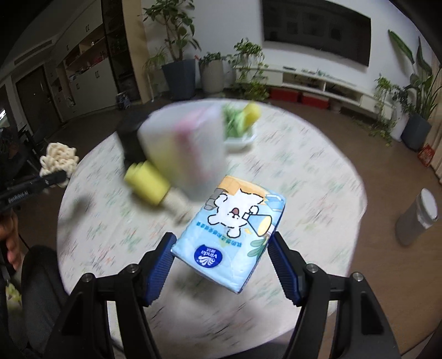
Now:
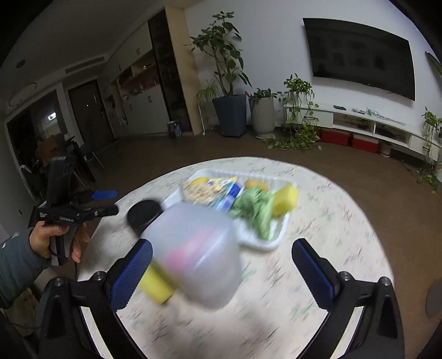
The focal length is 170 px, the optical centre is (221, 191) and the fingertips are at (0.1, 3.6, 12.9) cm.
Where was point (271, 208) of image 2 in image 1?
[244, 116]
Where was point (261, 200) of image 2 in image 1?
[236, 112]
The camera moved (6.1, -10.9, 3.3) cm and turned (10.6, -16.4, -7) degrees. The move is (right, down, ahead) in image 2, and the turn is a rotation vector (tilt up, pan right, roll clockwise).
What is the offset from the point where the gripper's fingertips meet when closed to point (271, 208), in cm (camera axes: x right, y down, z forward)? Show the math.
In image 1: (244, 116)
Lens distortion: too large to triangulate
Depth ≈ 28.8 cm
Right of the camera ≈ 8.9 cm
Down from the camera ≈ 2.9 cm
Offset = (right, down, depth) - fingertips = (8.9, 2.9, 28.8) - (0.1, 3.6, 12.9) = (8.8, -0.7, 15.9) cm
Would closing now pinch that exact spot? no
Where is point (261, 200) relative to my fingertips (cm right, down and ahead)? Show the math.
In image 1: (236, 112)
Lens distortion: too large to triangulate
Depth ≈ 29.5 cm
Right of the camera ≈ 7.1 cm
Down from the camera ≈ 1.6 cm
Offset = (right, down, depth) - fingertips = (7.1, 1.6, 29.5) - (0.1, 3.6, 12.9) = (7.0, -2.0, 16.6) cm
Would closing now pinch that exact spot? no
